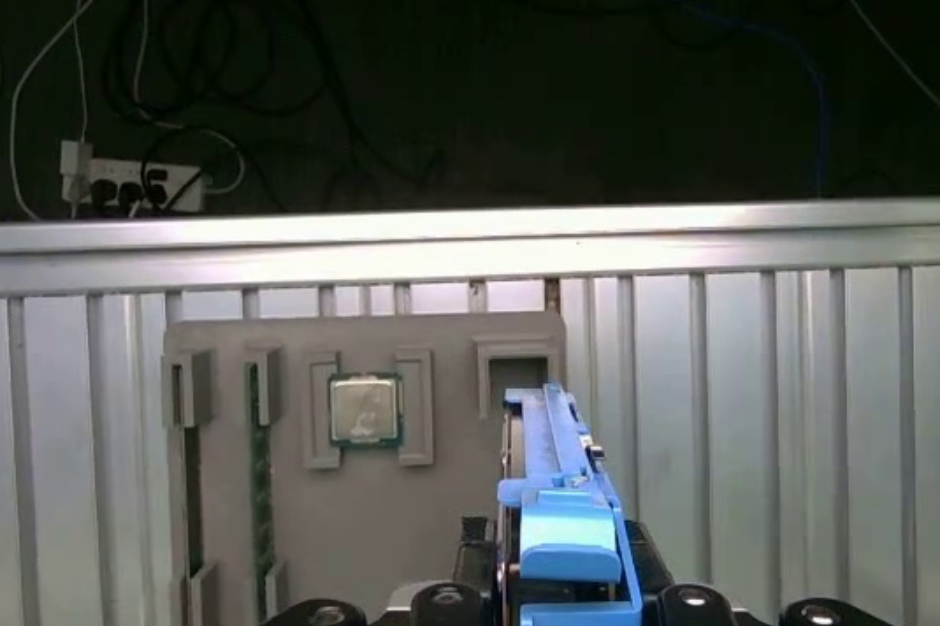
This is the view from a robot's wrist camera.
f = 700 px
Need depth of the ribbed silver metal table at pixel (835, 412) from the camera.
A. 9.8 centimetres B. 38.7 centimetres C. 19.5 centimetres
B

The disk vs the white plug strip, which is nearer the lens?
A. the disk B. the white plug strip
A

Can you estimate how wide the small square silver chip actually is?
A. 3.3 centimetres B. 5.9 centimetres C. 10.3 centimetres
A

